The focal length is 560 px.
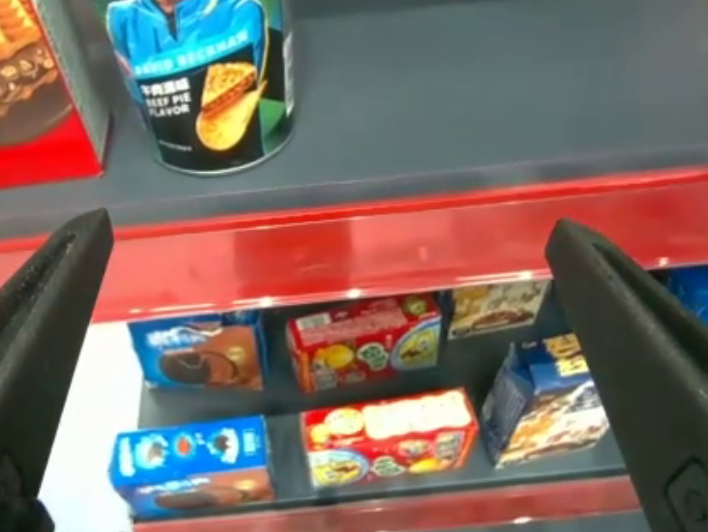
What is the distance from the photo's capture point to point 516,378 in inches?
18.60

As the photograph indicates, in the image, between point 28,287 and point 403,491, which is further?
point 403,491

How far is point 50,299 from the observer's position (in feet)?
0.30

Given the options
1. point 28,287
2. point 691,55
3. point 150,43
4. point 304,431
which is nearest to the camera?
point 28,287

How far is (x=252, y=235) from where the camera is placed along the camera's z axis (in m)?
0.22

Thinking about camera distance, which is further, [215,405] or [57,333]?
[215,405]

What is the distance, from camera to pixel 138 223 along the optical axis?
219mm

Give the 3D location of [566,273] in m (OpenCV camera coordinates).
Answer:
(0.045, 0.002, 0.126)

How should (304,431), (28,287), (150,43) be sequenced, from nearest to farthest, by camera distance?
(28,287)
(150,43)
(304,431)

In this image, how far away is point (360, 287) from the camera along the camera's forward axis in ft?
0.77

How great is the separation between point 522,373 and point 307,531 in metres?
0.25

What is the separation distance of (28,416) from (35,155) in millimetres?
163

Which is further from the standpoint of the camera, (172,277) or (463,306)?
(463,306)

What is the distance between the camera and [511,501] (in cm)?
55.6

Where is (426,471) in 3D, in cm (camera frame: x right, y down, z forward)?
(6.7, 19.3, 53.7)

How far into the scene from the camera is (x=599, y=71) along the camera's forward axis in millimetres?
274

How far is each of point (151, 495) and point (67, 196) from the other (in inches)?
13.33

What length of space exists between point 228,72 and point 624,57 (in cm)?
19.4

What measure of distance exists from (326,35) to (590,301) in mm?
227

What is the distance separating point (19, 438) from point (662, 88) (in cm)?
28.4

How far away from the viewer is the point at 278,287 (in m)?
0.23

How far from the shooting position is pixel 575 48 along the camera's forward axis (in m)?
0.28

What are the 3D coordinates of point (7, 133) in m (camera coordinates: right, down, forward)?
(-0.132, -0.051, 0.198)
